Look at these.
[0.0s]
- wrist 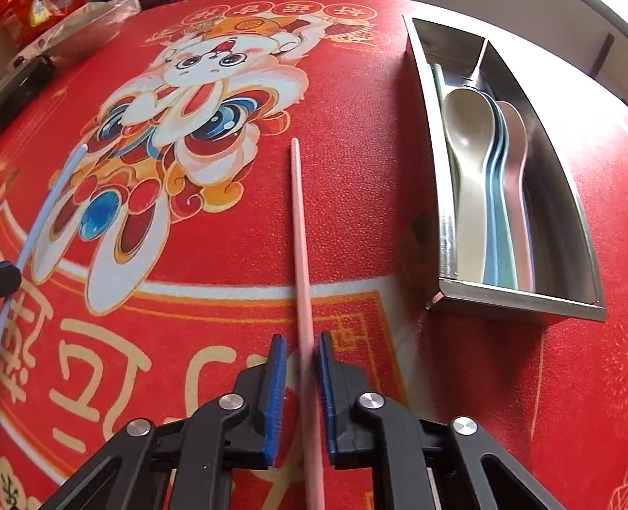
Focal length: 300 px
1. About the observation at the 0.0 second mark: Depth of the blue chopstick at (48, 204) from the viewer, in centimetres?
13.8 centimeters.
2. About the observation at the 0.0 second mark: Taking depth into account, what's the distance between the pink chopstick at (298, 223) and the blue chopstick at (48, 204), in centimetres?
16.9 centimeters.
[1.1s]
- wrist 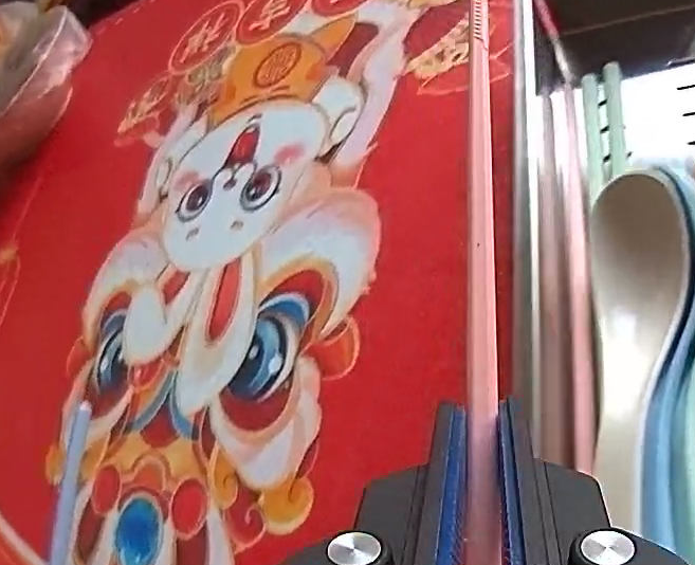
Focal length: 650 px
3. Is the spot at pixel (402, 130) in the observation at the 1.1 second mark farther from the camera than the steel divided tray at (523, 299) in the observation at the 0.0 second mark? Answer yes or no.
Yes.
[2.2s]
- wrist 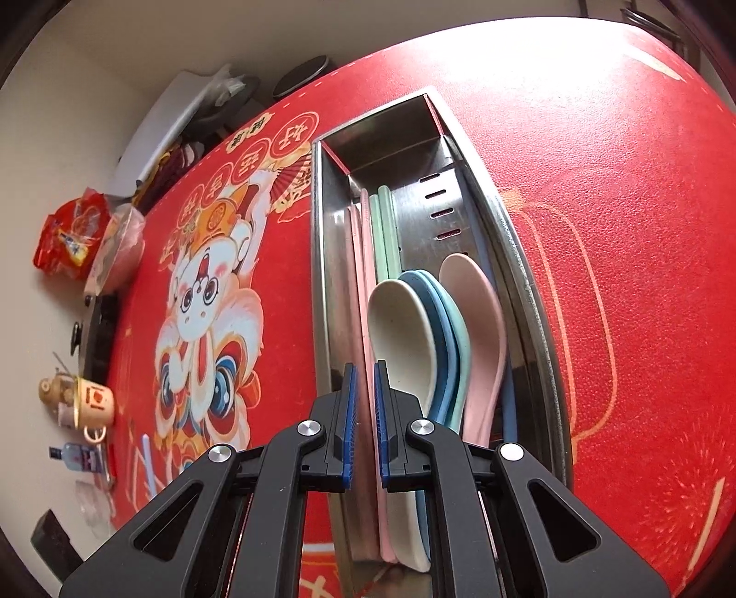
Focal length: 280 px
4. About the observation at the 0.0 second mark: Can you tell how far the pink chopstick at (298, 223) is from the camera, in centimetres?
15.1 centimeters.
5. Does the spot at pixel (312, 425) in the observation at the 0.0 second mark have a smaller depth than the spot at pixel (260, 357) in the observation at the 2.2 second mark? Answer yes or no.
Yes.
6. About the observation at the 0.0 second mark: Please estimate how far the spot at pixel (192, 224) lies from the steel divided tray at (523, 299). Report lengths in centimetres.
16.2 centimeters.
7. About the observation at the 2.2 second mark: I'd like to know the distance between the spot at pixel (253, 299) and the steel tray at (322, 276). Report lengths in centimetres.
10.7 centimeters.
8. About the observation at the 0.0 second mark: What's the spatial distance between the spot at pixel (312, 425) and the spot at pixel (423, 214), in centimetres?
11.9 centimeters.
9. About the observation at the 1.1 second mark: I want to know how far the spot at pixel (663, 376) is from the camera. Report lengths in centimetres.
17.1 centimeters.
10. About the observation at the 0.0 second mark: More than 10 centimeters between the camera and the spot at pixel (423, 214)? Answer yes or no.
Yes.
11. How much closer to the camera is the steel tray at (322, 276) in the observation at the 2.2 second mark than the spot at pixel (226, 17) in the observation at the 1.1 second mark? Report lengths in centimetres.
36.5 centimeters.
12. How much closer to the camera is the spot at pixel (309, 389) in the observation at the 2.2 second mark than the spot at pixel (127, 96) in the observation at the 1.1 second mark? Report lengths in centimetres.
35.7 centimeters.
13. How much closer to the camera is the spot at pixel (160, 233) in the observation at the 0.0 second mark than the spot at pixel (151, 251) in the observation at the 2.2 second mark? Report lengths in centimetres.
26.4 centimeters.
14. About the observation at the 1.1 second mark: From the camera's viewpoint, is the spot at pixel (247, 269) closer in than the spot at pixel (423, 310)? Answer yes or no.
No.
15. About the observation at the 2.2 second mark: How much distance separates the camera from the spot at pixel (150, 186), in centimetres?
58.6 centimeters.
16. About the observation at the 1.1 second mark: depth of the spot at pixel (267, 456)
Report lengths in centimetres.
26.4 centimeters.
